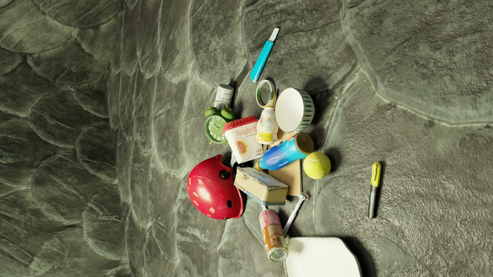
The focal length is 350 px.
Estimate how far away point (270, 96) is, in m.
1.080
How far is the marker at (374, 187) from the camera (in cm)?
74.4
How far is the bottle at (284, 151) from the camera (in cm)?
96.3
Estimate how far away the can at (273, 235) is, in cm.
97.8
